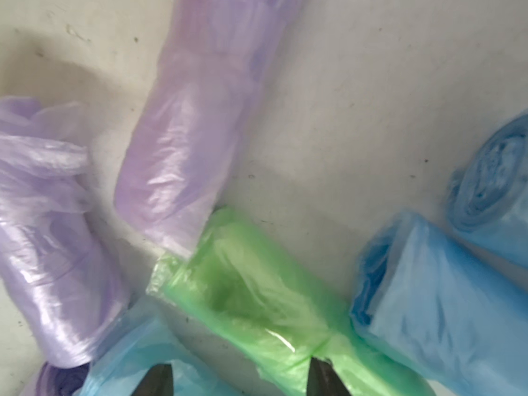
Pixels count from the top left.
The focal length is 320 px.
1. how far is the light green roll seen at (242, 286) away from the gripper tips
~2.8 cm
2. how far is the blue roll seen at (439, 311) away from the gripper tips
~6.2 cm
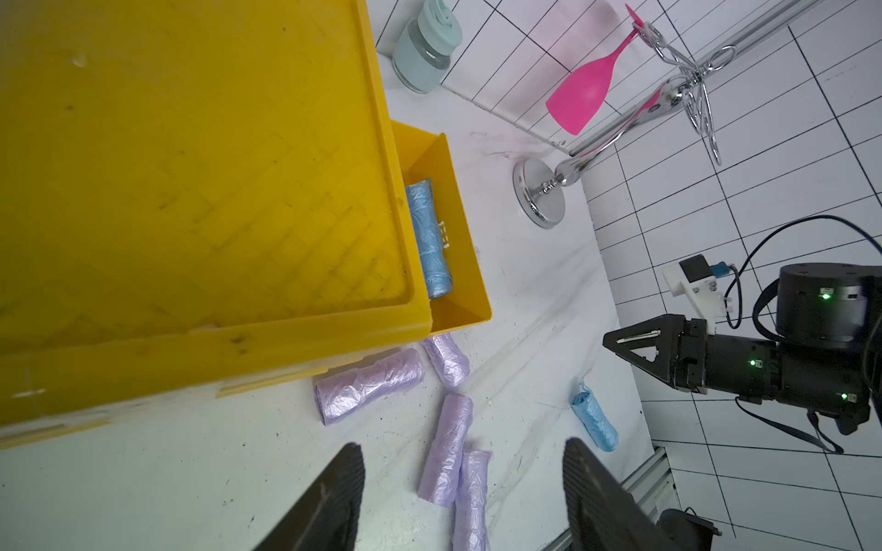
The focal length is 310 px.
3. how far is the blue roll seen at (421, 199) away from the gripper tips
~24.2 cm
